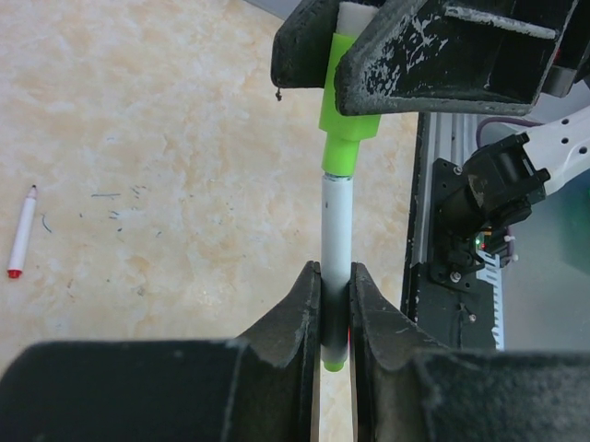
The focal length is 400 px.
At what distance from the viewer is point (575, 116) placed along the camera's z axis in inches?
14.69

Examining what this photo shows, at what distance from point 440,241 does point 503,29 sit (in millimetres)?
411

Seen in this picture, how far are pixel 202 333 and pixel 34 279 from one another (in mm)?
144

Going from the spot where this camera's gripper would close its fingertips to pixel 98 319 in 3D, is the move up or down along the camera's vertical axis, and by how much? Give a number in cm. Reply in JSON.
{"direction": "down", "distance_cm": 6.4}

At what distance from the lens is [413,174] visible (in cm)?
55.3

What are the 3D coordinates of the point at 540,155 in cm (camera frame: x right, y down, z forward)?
(25.3, -6.8, 38.4)

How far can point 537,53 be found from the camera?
111 mm

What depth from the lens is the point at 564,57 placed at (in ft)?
0.40

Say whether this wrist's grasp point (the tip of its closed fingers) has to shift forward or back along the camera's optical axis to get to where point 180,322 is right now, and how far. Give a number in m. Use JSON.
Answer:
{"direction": "forward", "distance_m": 0.223}

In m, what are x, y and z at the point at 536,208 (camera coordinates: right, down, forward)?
(0.388, -0.020, 0.600)

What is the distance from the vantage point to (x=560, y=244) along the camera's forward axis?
58.1cm

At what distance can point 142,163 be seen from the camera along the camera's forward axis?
1.406ft

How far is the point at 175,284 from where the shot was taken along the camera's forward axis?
0.39 metres

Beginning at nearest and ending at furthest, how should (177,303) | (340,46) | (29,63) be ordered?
1. (340,46)
2. (177,303)
3. (29,63)

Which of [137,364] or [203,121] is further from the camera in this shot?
[203,121]

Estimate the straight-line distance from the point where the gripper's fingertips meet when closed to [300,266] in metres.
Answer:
0.29

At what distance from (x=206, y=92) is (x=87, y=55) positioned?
13.0cm

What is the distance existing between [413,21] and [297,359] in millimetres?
74

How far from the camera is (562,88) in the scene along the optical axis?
0.408 ft

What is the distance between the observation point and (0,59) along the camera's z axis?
43.2 centimetres

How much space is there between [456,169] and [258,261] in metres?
0.33

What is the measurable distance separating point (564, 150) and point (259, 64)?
1.276 ft

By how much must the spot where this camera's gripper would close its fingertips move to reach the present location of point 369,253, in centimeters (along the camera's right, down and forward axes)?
(7.3, 2.0, 32.0)

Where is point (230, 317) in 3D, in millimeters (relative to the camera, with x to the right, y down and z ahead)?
(-60, 92, 387)

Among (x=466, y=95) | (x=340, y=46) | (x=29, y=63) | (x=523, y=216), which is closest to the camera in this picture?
(x=340, y=46)

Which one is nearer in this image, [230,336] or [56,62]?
[230,336]
